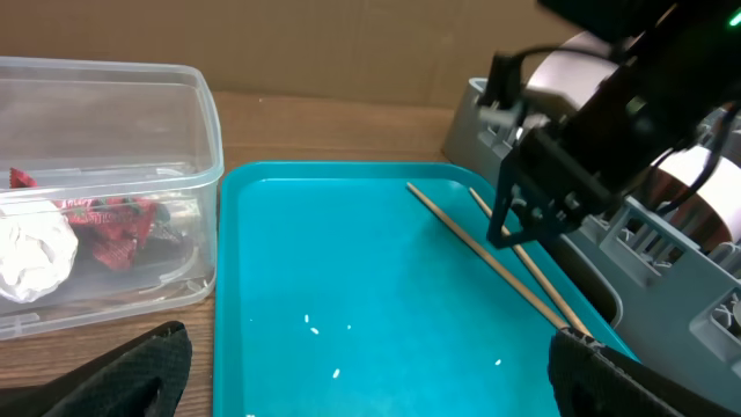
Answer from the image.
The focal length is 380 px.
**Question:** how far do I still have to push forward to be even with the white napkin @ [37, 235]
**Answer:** About 4.8 in, forward only.

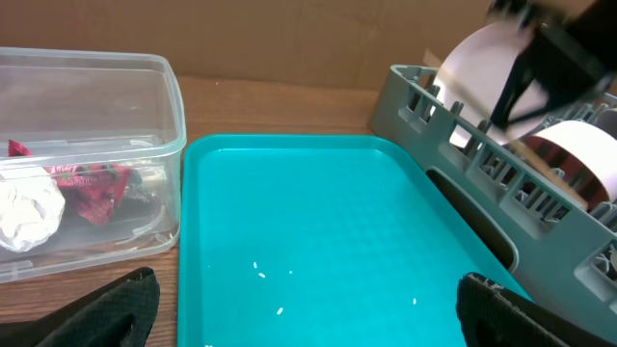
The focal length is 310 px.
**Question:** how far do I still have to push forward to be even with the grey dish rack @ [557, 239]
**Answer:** About 6.1 in, forward only.

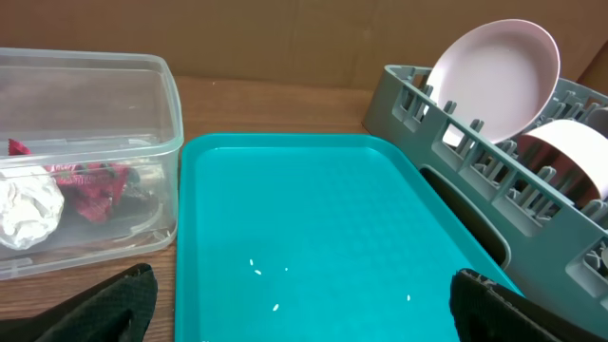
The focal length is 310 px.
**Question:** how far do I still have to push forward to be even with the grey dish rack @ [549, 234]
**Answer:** About 6.1 in, forward only.

